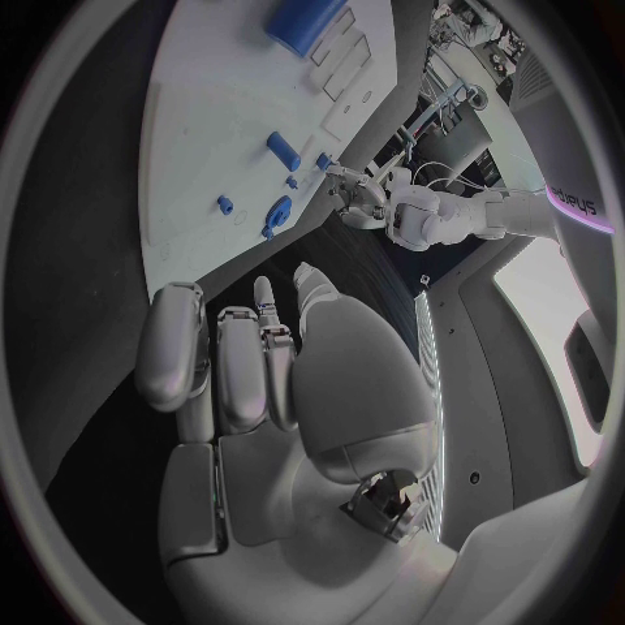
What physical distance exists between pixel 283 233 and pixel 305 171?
0.653 ft

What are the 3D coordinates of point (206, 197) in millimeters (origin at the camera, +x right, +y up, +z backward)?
(-95, 86, -134)

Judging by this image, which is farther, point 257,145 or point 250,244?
point 250,244

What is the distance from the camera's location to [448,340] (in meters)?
1.53

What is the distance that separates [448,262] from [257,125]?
3249 mm

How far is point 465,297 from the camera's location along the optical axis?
1609 millimetres

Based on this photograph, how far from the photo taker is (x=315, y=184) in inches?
14.39

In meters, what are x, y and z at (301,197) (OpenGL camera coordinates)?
(-0.015, 0.207, -0.363)

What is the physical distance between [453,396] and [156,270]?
1814 millimetres

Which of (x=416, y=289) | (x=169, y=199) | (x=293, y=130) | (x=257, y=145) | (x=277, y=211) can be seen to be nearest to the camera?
(x=169, y=199)

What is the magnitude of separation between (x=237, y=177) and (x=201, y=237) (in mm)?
78

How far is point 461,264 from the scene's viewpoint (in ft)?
6.81

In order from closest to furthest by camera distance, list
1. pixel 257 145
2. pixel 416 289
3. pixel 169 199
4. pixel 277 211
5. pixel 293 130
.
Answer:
pixel 169 199, pixel 257 145, pixel 293 130, pixel 277 211, pixel 416 289

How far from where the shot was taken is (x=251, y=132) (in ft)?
0.39

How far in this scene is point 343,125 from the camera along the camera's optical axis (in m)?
0.23

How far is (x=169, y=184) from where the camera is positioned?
0.09 m

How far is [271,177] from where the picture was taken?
0.21m

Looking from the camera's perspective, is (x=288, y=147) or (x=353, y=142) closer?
(x=288, y=147)

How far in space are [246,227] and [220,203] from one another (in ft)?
0.39

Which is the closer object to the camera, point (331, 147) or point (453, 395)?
point (331, 147)

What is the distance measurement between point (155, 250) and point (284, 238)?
408 millimetres

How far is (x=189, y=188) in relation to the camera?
110 mm

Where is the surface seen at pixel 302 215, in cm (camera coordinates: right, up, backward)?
(-1.5, 22.6, -48.4)
